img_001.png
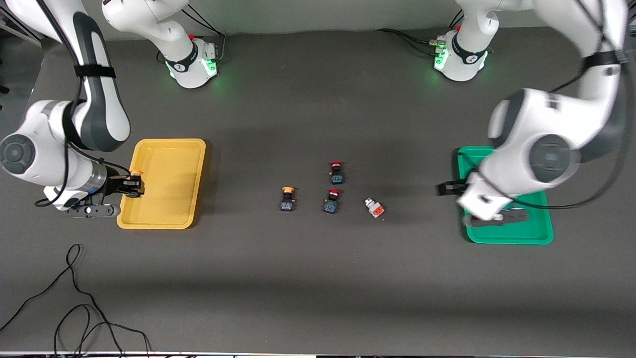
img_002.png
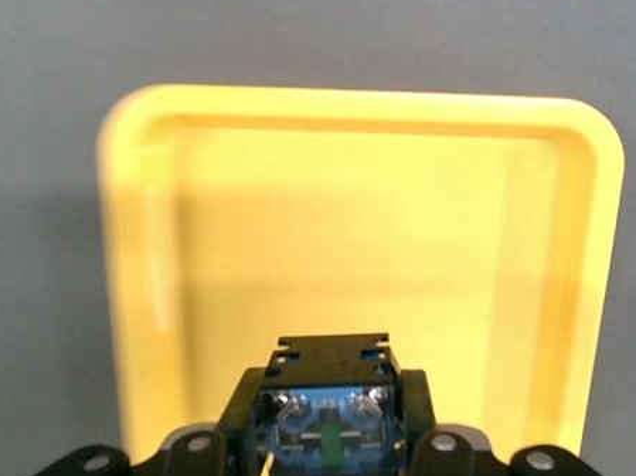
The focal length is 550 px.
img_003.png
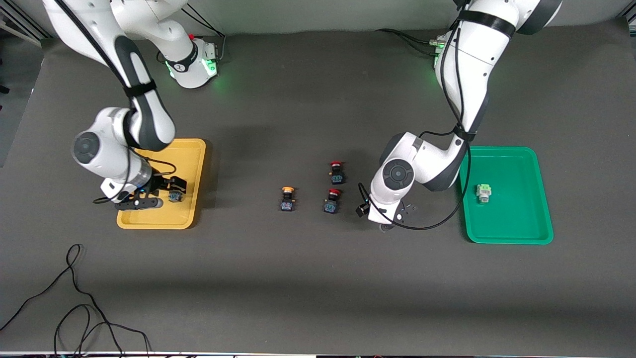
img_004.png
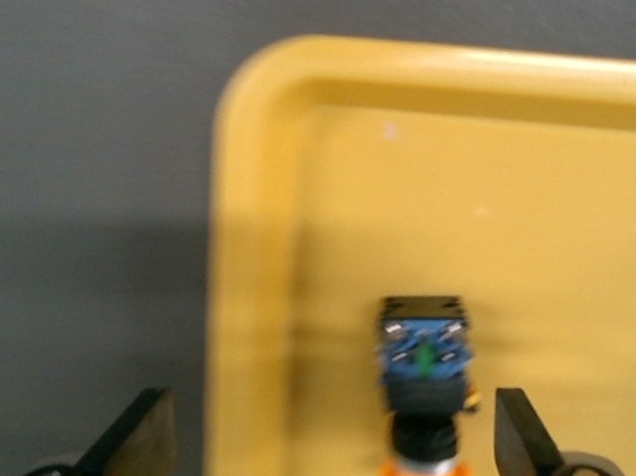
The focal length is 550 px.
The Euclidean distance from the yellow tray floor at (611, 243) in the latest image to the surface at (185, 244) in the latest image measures 7 in.
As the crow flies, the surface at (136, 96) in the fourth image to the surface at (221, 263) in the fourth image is 3 in.
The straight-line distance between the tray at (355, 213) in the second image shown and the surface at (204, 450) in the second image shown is 8 in.
